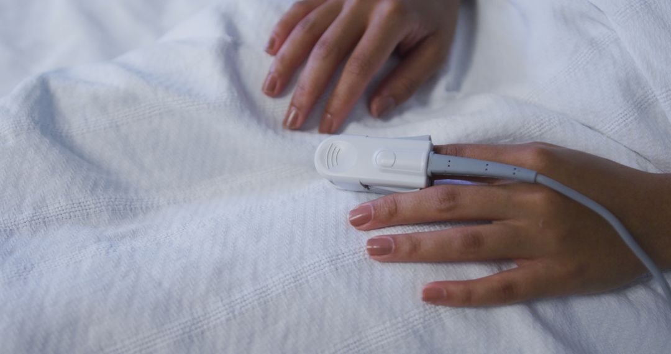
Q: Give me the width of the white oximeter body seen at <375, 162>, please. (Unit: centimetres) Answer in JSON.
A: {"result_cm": 2.6}
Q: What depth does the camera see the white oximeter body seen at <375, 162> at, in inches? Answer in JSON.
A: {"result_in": 15.8}
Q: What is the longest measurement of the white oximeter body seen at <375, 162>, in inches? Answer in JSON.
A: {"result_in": 2.1}
